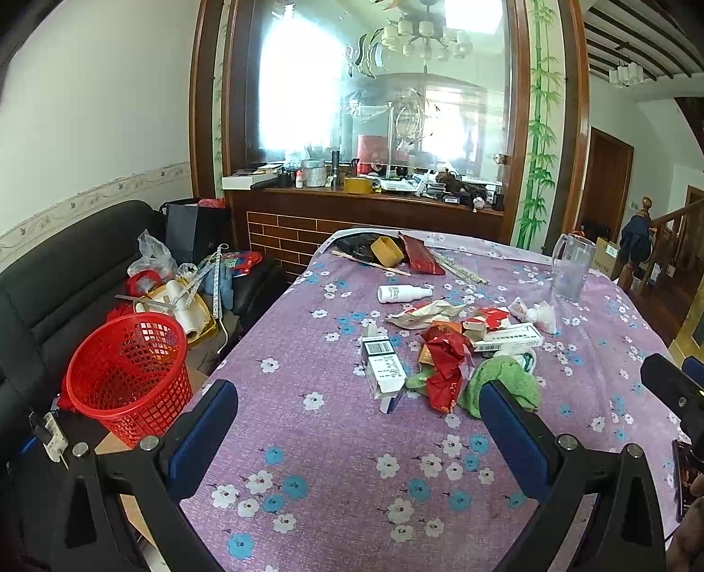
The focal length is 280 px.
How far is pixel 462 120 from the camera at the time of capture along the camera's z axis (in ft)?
3.043

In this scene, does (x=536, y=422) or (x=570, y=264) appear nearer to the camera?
(x=536, y=422)

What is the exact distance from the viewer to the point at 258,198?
3.798 feet

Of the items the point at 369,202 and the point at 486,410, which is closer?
the point at 486,410

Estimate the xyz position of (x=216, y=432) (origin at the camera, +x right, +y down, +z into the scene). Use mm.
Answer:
(-48, 51, 82)

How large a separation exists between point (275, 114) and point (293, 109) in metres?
0.111

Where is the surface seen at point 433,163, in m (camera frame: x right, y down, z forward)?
(0.329, -0.505, 1.051)

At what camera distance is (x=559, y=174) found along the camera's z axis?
2.828 ft

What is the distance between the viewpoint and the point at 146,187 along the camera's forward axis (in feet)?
3.837

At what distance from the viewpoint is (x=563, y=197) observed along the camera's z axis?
84.6cm

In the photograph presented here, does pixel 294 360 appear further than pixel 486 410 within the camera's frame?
Yes

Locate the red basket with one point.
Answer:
(127, 376)

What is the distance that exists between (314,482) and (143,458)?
0.208m

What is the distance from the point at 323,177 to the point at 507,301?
0.872 m

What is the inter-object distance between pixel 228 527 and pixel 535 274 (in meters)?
0.821

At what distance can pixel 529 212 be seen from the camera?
98.5cm

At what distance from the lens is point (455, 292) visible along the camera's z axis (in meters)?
0.537

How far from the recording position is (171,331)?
1.175 ft
